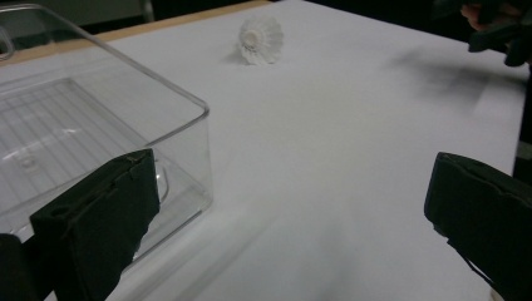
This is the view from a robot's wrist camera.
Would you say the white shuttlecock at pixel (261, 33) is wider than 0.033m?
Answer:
yes
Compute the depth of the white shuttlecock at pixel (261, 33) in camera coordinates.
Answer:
0.356m
